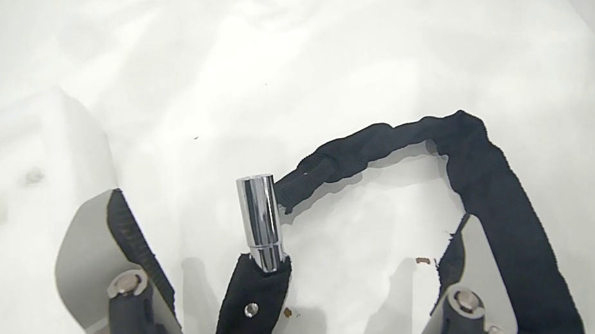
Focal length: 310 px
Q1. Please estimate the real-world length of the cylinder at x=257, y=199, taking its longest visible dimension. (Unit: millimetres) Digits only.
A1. 49

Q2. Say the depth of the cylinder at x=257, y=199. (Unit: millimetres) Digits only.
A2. 151

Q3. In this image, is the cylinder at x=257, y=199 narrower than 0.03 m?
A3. yes

